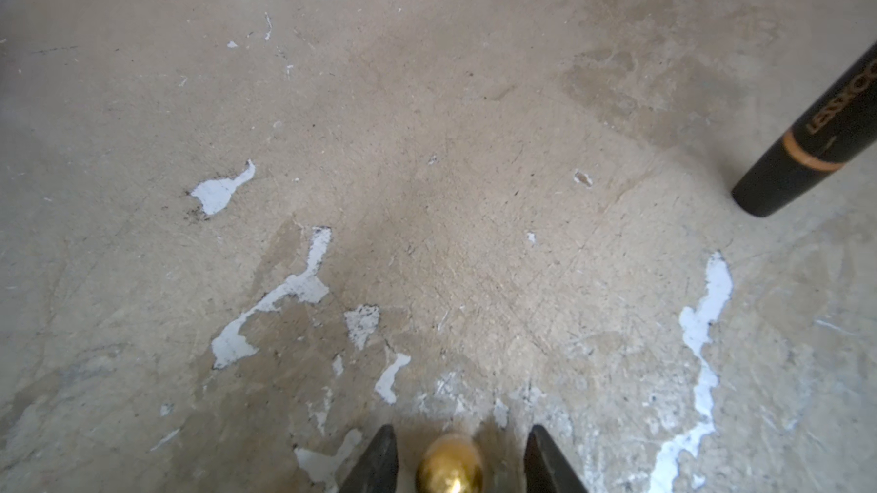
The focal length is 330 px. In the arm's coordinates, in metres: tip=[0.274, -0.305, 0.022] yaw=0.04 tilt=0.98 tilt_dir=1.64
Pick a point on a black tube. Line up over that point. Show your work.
Black tube: pixel (827, 143)
Going straight down, the gripper lands at: (465, 444)
Gap right in the image: about 0.119 m
Gap up in the image: about 0.079 m
Image right, in the arm's axes = (cos(yaw), sin(yaw)) = (cos(0.04), sin(0.04)) = (0.999, 0.040)
Image up, in the arm's axes = (-sin(yaw), cos(yaw)) = (-0.040, 0.999)
Move = gap right * image right + gap up * image up = 0.119 * (0.999, 0.040) + 0.079 * (-0.040, 0.999) = (0.116, 0.084) m
Goal = tip + move = (0.274, -0.305) + (0.116, 0.084) = (0.390, -0.221) m
Distance to move = sqrt(0.116^2 + 0.084^2) = 0.143 m
Already lined up (within 0.02 m)? 0.143 >= 0.02, so no
